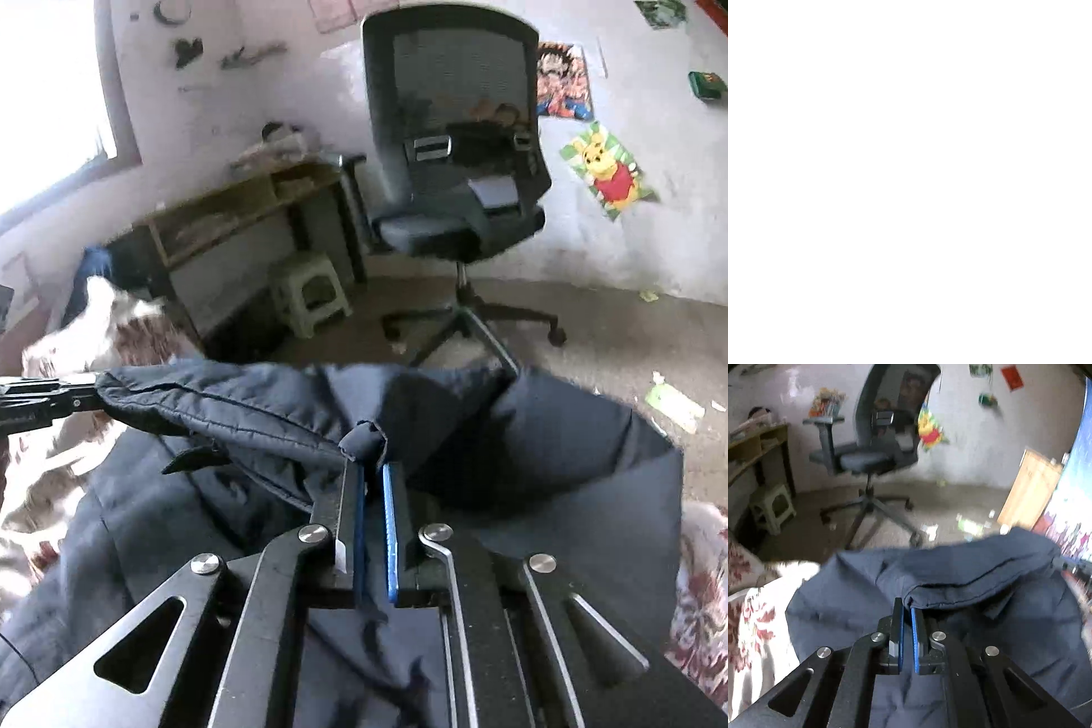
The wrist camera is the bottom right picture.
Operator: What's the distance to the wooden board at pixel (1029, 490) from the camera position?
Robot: 103.0cm
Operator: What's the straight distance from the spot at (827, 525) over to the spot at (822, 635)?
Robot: 103.5cm
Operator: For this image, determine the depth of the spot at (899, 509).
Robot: 128.9cm
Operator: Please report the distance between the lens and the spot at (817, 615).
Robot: 18.9cm
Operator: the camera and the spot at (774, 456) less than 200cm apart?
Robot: yep
